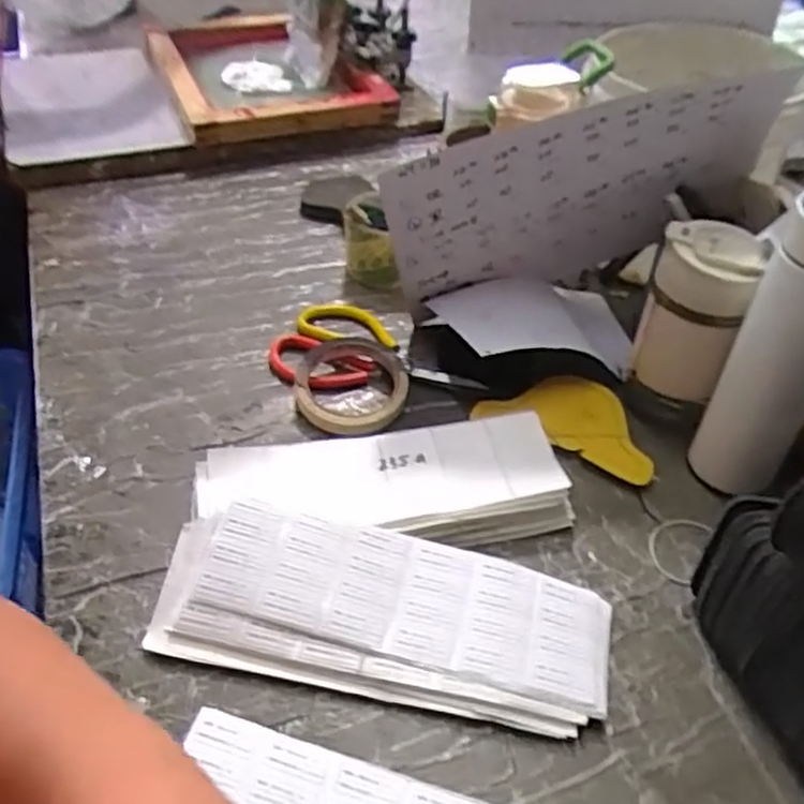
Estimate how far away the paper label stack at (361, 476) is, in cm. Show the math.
Edge pixels: (197, 514), (565, 471)
Real size ~ 27.1 cm
Size in the image = sqrt((565 - 197)**2 + (514 - 471)**2) = 371 px
Focal length ~ 760 px
Distance = focal length * real size / size in the image = 760 * 27.1 / 371 = 55.5 cm
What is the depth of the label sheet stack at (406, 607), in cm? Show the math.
Edge pixels: (166, 572), (609, 668)
Real size ~ 29.0 cm
Size in the image = sqrt((609 - 166)**2 + (668 - 572)**2) = 453 px
Distance = focal length * real size / size in the image = 760 * 29.0 / 453 = 48.7 cm
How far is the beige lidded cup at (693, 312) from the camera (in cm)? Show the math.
Edge pixels: (723, 222), (667, 398)
Real size ~ 14.7 cm
Size in the image = sqrt((723 - 667)**2 + (398 - 222)**2) = 185 px
Distance = focal length * real size / size in the image = 760 * 14.7 / 185 = 60.4 cm
